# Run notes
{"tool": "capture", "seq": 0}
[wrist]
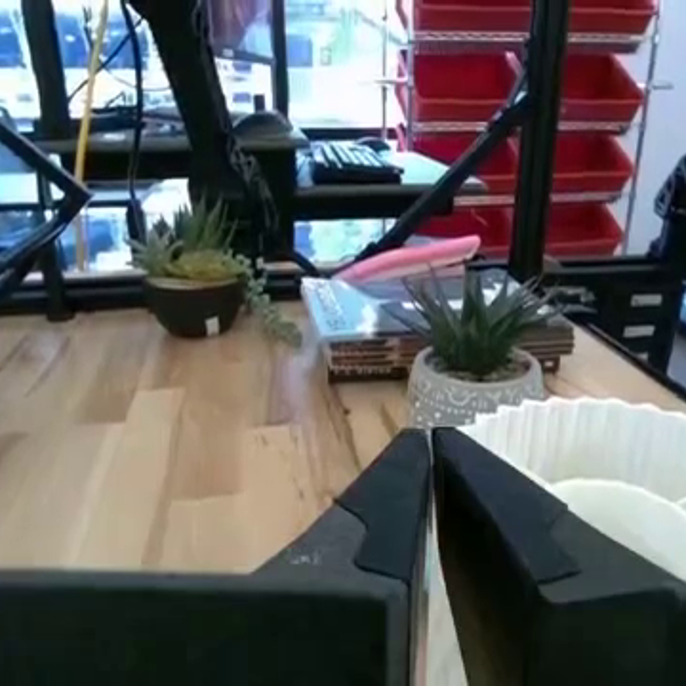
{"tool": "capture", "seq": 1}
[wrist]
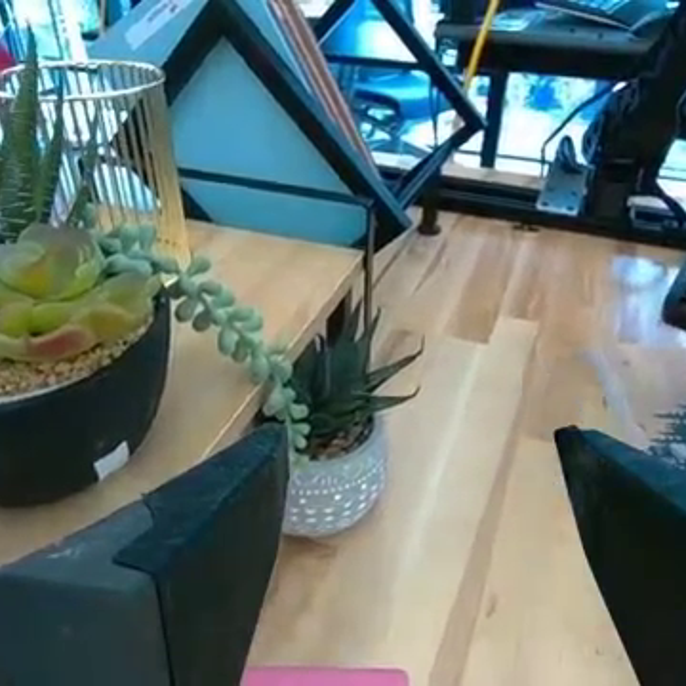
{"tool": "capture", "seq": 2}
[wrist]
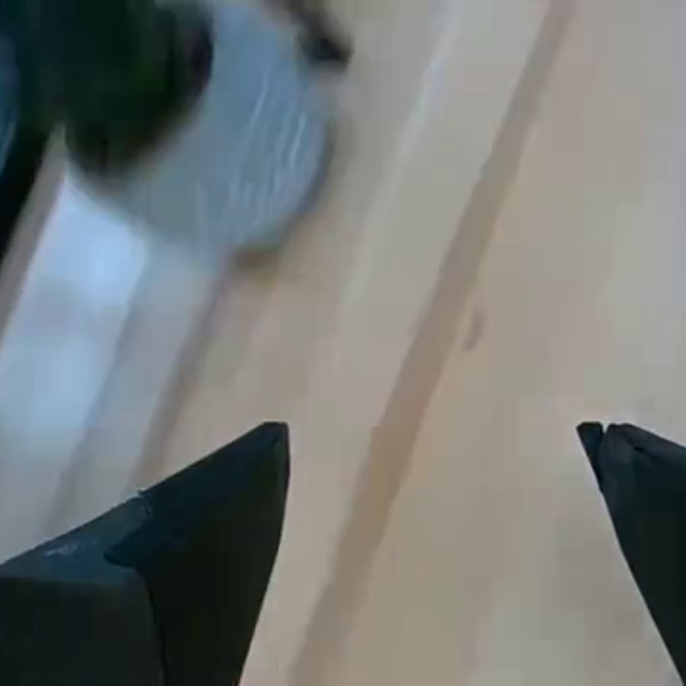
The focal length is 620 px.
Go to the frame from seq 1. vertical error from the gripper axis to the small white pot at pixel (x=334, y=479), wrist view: Down by 14 centimeters.
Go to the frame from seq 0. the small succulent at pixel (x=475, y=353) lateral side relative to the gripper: Right.
